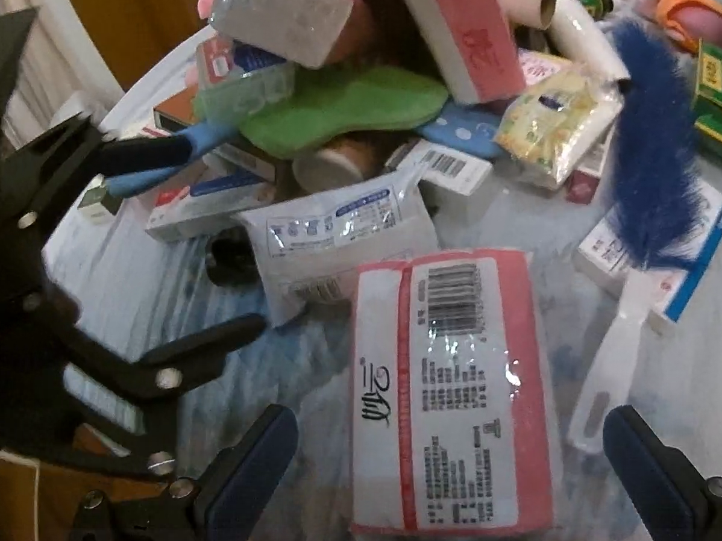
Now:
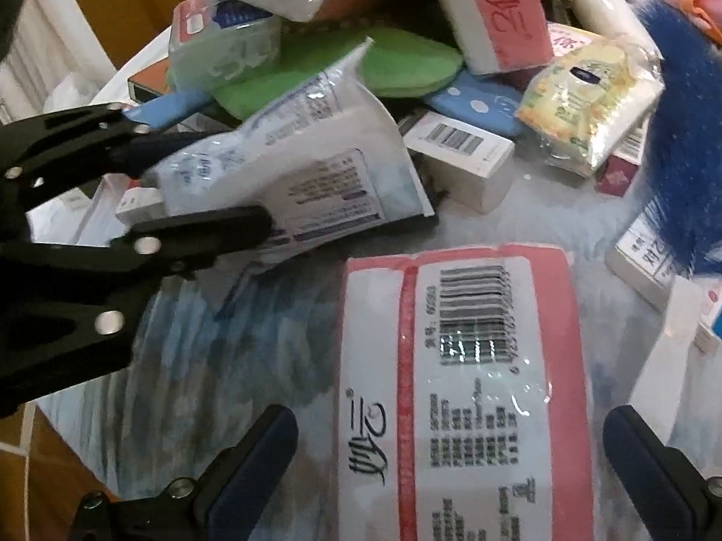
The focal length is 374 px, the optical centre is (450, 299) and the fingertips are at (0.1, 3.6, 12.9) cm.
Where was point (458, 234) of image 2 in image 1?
[449, 241]
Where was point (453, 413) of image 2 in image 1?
[438, 371]
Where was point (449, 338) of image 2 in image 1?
[435, 317]
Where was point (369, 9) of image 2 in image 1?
[368, 50]
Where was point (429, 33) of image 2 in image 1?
[420, 69]
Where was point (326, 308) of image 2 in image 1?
[341, 305]
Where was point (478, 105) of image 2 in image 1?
[462, 133]
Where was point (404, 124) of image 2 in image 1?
[400, 151]
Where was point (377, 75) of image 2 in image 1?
[377, 111]
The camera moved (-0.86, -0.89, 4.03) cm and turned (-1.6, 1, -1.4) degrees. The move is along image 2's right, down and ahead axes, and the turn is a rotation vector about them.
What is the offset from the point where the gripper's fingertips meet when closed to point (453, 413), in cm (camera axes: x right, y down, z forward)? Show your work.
In image 1: (438, 371)
Lens distortion: small
Without the rotation = (438, 371) rotated by (1.6, -1, 1.4) degrees = (430, 360)
Disparity in y = 360 - 413 = -53 px
Pixels from centre = 360 - 299 = 61 px
Depth = (focal length · move down - pixels from centre · move ahead) / disparity = (374 · (-0.89) - 61 · 4.03) / (-53) = (-332.86 - 245.83) / (-53) = -578.69 / (-53) = 10.9 cm
Right of the camera = (x - centre x) · depth / focal length = (453 - 450) · 10.9 / 374 = 0.1 cm
Down from the camera = (y - centre y) · depth / focal length = (413 - 299) · 10.9 / 374 = 3.3 cm
From the fingertips = (right, down, depth) - fingertips = (0.1, 3.3, 10.9) - (0.1, 3.6, 12.9) = (0.0, -0.3, -2.0) cm
Between the fingers? yes
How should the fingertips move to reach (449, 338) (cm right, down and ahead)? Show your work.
In image 1: (435, 317)
Lens distortion: small
Without the rotation = (435, 317) rotated by (1.6, -1, 1.4) degrees = (428, 306)
Disparity in y = 306 - 338 = -32 px
Pixels from centre = 306 - 299 = 7 px
Depth = (focal length · move down - pixels from centre · move ahead) / disparity = (374 · (-0.89) - 7 · 4.03) / (-32) = (-332.86 - 28.21) / (-32) = -361.07 / (-32) = 11.3 cm
Right of the camera = (x - centre x) · depth / focal length = (449 - 450) · 11.3 / 374 = 0.0 cm
Down from the camera = (y - centre y) · depth / focal length = (338 - 299) · 11.3 / 374 = 1.2 cm
From the fingertips = (right, down, depth) - fingertips = (0.0, 1.2, 11.3) - (0.1, 3.6, 12.9) = (-0.1, -2.4, -1.6) cm
Between the fingers? no
